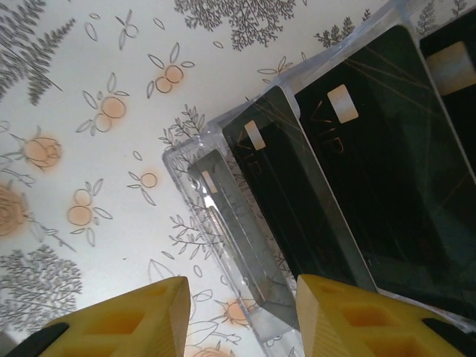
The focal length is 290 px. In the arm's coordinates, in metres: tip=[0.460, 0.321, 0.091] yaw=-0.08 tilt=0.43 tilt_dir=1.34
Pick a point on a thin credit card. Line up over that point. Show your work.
Thin credit card: at (374, 120)
Where the gripper would land: (234, 241)
Offset right in the image: about 0.037 m
Offset up in the image: about 0.051 m
Image right, in the arm's axes = (cos(yaw), sin(yaw)) = (cos(-0.08), sin(-0.08)) = (0.997, -0.080)
Image up, in the arm's axes = (-sin(yaw), cos(yaw)) = (0.080, 0.997)
Move = offset right * image right + offset up * image up = 0.037 * (0.997, -0.080) + 0.051 * (0.080, 0.997) = (0.041, 0.048) m
Target = tip + move = (0.460, 0.321) + (0.041, 0.048) = (0.501, 0.369) m
Distance to move = sqrt(0.041^2 + 0.048^2) = 0.063 m
Already lined up (within 0.02 m)? 0.063 >= 0.02, so no
